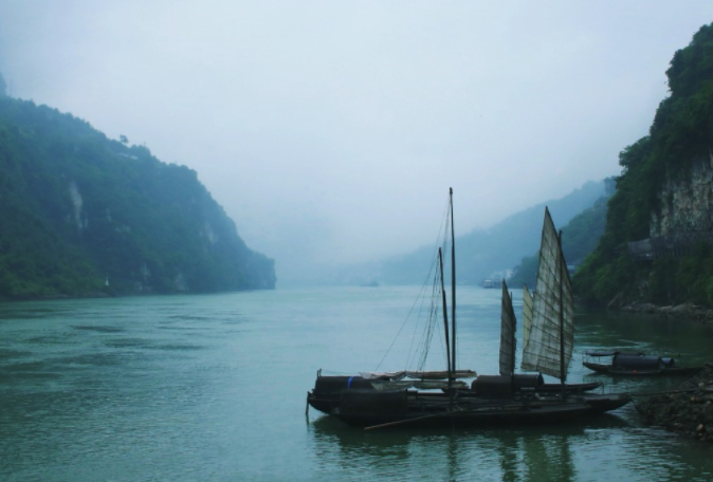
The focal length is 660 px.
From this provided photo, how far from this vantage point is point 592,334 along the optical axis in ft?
180

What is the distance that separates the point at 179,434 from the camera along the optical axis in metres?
24.5

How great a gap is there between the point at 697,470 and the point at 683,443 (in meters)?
2.51

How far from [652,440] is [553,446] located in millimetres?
3203

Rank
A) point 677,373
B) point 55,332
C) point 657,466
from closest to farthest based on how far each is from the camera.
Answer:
point 657,466
point 677,373
point 55,332

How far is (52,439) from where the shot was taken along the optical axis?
931 inches

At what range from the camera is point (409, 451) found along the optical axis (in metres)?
21.6

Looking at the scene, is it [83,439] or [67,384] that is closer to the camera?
[83,439]

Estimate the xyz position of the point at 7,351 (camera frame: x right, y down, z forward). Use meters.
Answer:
(-25.27, 8.01, 47.56)

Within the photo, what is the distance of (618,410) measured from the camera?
2592 cm

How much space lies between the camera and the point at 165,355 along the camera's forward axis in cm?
4794

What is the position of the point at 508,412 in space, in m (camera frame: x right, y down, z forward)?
(5.48, 6.21, 23.69)

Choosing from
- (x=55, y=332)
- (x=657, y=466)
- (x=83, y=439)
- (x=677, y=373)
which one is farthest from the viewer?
(x=55, y=332)

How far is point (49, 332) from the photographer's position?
62.4 meters

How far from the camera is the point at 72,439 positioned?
23.7m

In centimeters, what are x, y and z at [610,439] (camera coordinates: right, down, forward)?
(865, 674, 2230)

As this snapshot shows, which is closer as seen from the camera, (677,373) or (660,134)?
(677,373)

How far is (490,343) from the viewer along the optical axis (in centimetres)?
5397

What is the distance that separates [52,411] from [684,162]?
64669 mm

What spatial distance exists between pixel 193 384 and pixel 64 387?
648cm

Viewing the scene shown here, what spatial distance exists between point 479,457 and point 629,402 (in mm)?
9596

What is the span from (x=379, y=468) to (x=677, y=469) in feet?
28.2

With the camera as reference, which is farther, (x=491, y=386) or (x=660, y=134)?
(x=660, y=134)
